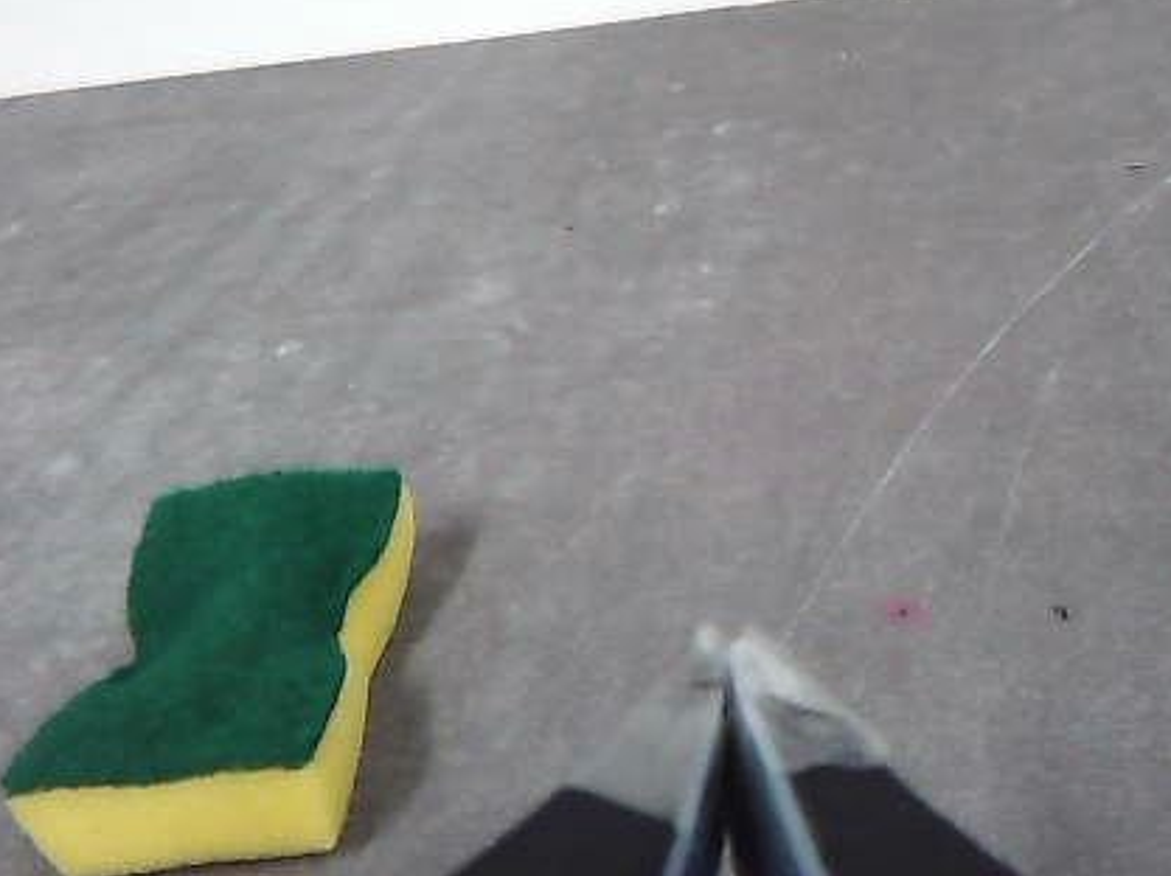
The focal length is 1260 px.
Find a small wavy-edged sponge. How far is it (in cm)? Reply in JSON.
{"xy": [212, 751], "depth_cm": 25.9}
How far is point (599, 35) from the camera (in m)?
0.76
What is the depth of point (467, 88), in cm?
71.3
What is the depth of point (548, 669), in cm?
31.2
